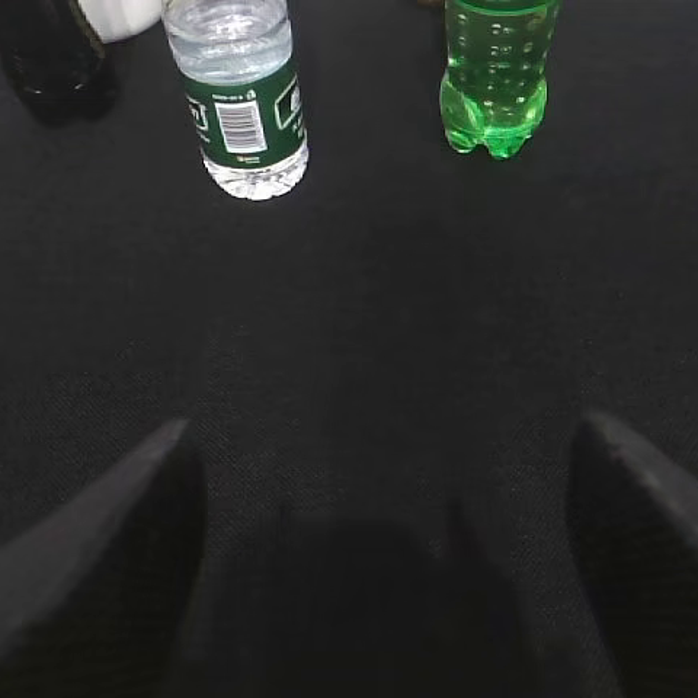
- the green bottle at pixel (499, 74) offset left or right of the fingertips (mm): 62 to the right
- the green bottle at pixel (499, 74) offset from fingertips along pointing direction (mm): 289
- Gripper-view vertical move to the green bottle at pixel (499, 74): up
